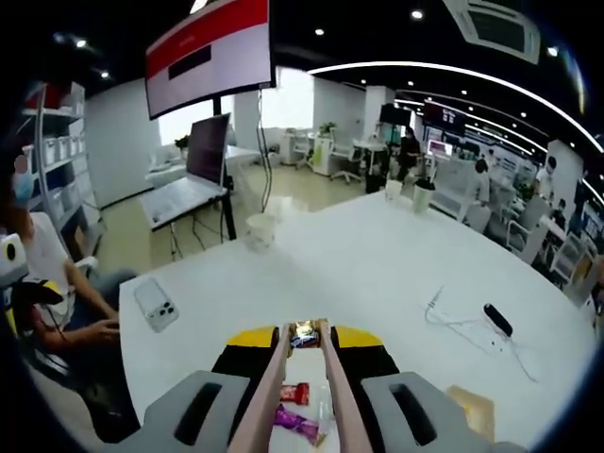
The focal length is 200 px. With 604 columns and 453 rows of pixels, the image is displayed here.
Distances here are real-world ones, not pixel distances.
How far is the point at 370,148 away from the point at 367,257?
3.261 m

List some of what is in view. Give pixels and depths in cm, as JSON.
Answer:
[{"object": "cup", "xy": [259, 229], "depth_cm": 47.1}, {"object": "white table", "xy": [377, 255], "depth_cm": 51.2}]

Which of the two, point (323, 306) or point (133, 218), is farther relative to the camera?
point (133, 218)

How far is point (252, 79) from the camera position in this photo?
14.39 inches

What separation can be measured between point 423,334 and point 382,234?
1.177ft

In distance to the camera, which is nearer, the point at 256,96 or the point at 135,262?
the point at 135,262

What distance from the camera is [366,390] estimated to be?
0.154 ft

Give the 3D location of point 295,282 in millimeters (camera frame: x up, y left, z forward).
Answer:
(-106, 20, 423)

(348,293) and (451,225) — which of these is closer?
(348,293)

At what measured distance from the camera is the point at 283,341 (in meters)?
0.091

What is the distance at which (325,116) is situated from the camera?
16.355ft

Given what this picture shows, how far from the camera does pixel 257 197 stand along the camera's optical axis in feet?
9.464

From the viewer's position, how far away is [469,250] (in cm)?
53.4

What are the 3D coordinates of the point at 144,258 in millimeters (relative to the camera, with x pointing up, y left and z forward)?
(-257, 1680, 1589)

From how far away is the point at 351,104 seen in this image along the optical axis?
5223 mm

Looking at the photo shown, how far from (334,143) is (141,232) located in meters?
3.462

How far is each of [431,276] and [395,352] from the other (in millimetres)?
255

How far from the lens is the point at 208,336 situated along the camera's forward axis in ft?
0.955
